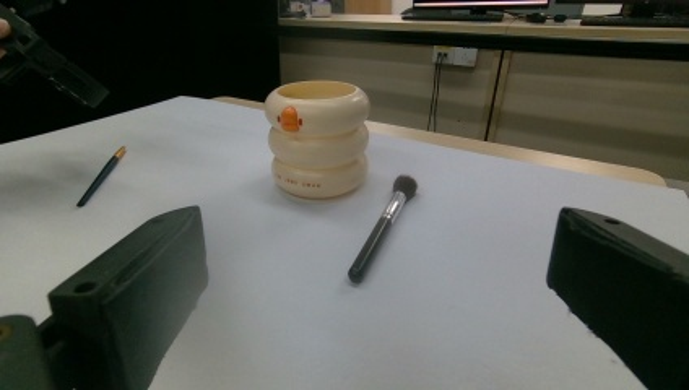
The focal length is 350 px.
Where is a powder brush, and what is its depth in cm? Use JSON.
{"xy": [382, 228], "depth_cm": 29.6}
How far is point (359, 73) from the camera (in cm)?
165.3
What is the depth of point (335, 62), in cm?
167.9
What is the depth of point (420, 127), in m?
1.639
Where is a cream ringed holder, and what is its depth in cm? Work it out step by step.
Pixel: (317, 140)
Edges: (268, 139), (368, 139)
Span in pixels = 368 - 268 = 100 px
Actual span ≈ 9.7 cm
Distance from the camera = focal length × actual span / span in pixels = 350 × 9.7 / 100 = 33.9 cm
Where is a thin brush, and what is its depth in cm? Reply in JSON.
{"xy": [101, 176], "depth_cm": 39.6}
